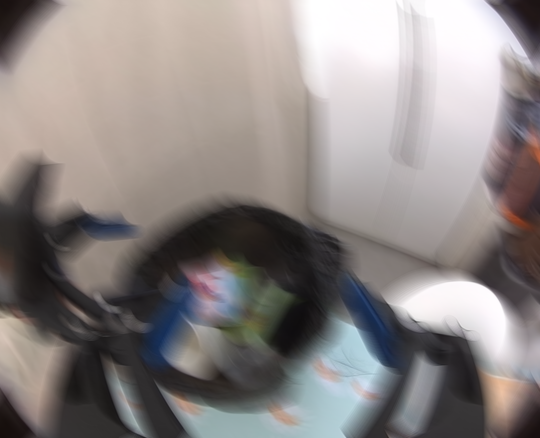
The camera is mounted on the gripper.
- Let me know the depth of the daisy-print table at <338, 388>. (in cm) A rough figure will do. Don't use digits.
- Twenty-three centimetres.
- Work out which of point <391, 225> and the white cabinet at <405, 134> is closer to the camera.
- The white cabinet at <405, 134>.
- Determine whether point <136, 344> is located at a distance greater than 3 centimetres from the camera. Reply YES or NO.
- YES.
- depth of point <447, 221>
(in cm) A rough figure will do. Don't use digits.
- Eighty-five centimetres.
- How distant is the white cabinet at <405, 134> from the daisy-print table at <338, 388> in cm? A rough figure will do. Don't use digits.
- One hundred one centimetres.
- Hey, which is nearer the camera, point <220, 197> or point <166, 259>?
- Point <166, 259>.
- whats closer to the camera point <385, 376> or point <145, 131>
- Point <385, 376>.
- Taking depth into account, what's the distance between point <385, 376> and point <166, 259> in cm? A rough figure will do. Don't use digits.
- Thirty-nine centimetres.
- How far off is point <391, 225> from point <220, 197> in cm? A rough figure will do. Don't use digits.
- One hundred four centimetres.
